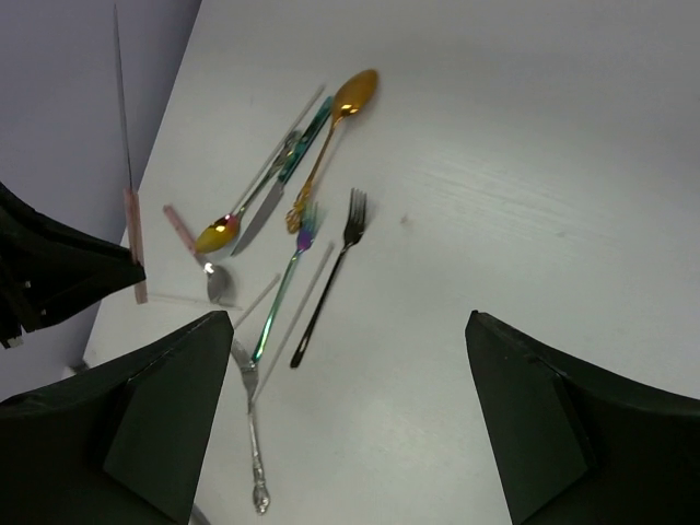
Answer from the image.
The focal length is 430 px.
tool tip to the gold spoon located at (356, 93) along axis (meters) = 0.357
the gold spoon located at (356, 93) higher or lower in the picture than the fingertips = higher
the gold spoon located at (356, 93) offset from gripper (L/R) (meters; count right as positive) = 0.008
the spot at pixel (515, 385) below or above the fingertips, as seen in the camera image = below
